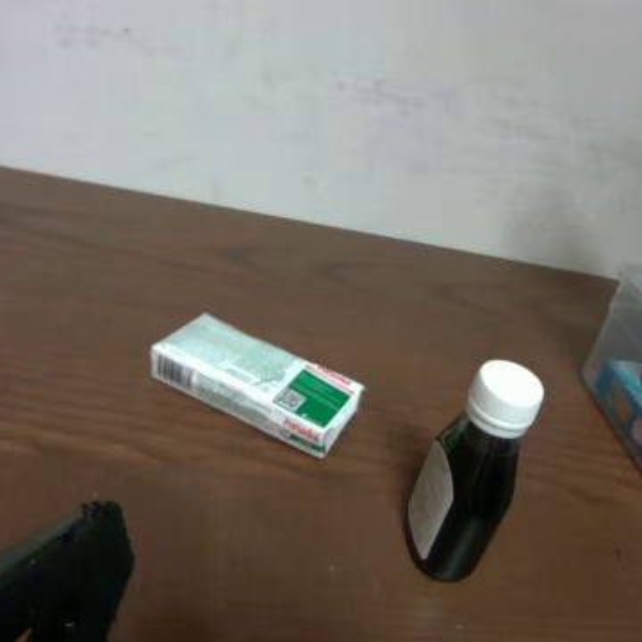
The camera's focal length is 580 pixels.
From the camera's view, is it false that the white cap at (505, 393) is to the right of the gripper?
no

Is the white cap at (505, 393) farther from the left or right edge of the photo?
left

